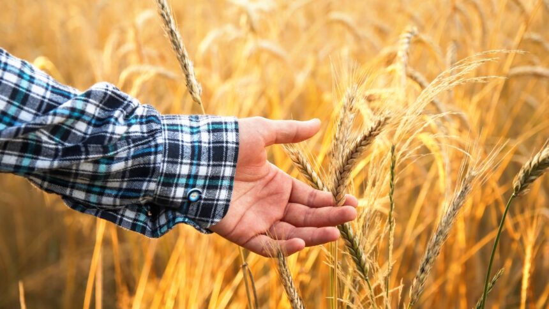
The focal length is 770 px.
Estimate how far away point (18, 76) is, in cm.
83.6
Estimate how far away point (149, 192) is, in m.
0.878
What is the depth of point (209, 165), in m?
0.894
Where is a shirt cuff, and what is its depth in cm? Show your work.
Pixel: (196, 170)
Opposite edges: (188, 223), (205, 116)
Span in the image = sqrt((205 - 188)**2 + (223 - 116)**2) = 108 px
True span ~ 12.6 cm
Depth = focal length * true span / span in the image = 770 * 12.6 / 108 = 89.8 cm
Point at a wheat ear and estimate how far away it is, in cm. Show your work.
Pixel: (354, 157)
Opposite edges: (332, 193), (382, 115)
Span in the image = sqrt((382 - 332)**2 + (193 - 115)**2) = 93 px
True span ~ 8.9 cm
Depth = focal length * true span / span in the image = 770 * 8.9 / 93 = 73.7 cm
